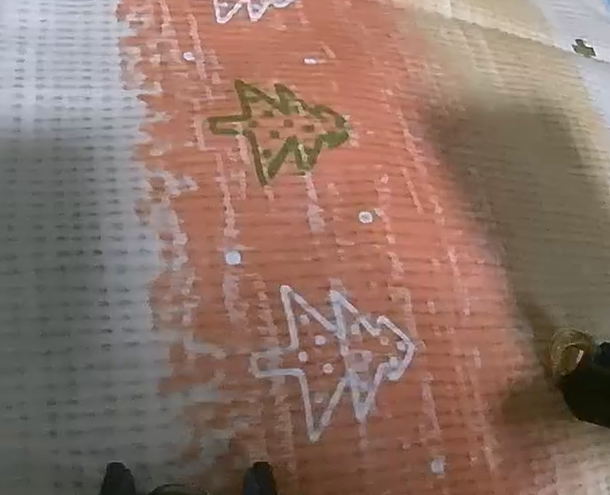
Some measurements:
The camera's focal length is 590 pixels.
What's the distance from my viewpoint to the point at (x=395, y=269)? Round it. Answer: The point at (x=395, y=269) sits about 6 inches away.
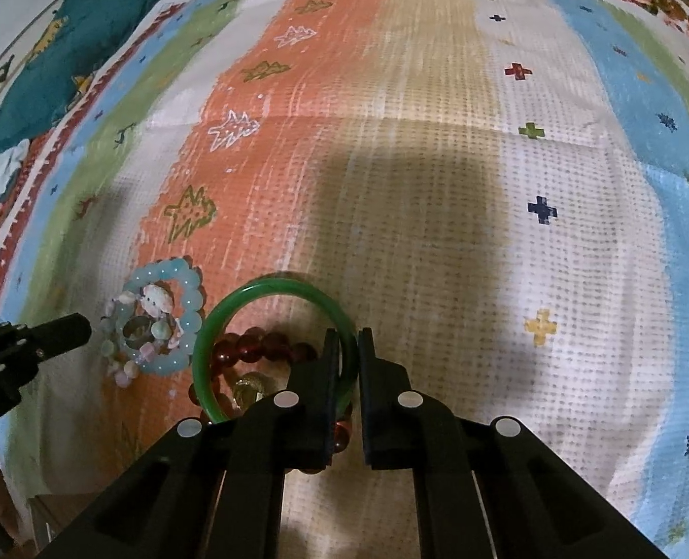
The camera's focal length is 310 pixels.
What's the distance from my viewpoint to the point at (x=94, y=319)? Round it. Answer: The point at (x=94, y=319) sits about 6 inches away.
